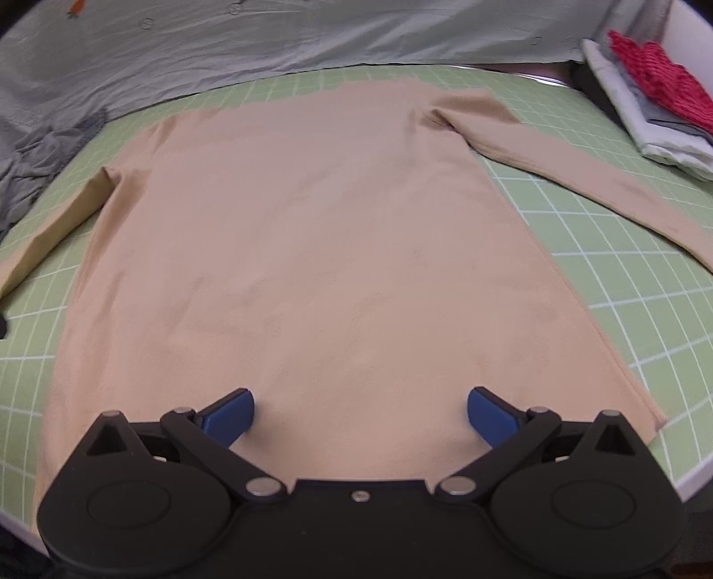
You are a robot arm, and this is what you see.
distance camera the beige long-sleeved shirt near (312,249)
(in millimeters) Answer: about 206 millimeters
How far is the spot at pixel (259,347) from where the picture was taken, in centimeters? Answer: about 16.8 centimeters
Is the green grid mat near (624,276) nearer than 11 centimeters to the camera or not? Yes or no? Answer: no
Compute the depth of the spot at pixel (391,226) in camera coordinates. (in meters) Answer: about 0.217 meters
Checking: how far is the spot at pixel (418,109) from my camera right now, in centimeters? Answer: about 31.3 centimeters
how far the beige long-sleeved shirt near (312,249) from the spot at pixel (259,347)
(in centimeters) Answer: about 7.3 centimeters
